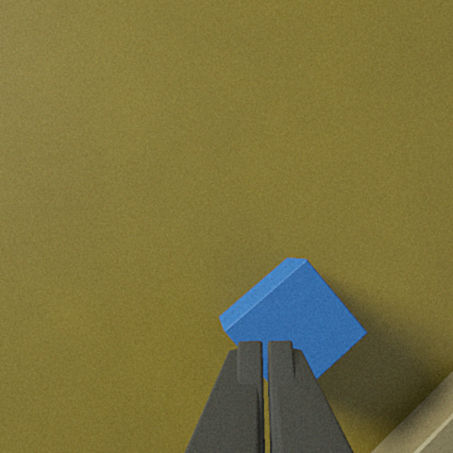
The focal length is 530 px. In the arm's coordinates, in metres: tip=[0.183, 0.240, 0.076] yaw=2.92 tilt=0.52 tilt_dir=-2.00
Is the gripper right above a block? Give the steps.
Block: pixel (294, 316)
Where the gripper would land: (247, 332)
Gap right in the picture ≈ 0.014 m
Gap up in the picture ≈ 0.003 m
Picture right, in the arm's axes = (cos(yaw), sin(yaw)) = (cos(2.92), sin(2.92)) = (-0.976, 0.220)
Picture up, in the arm's axes = (-sin(yaw), cos(yaw)) = (-0.220, -0.976)
Move = gap right * picture right + gap up * picture up = 0.014 * (-0.976, 0.220) + 0.003 * (-0.220, -0.976) = (-0.014, 0.000) m
Target = tip + move = (0.183, 0.240) + (-0.014, 0.000) = (0.169, 0.240) m
Distance to move = sqrt((-0.014)^2 + 0.000^2) = 0.014 m
Lined up (within 0.02 m)? 0.014 < 0.02, so yes
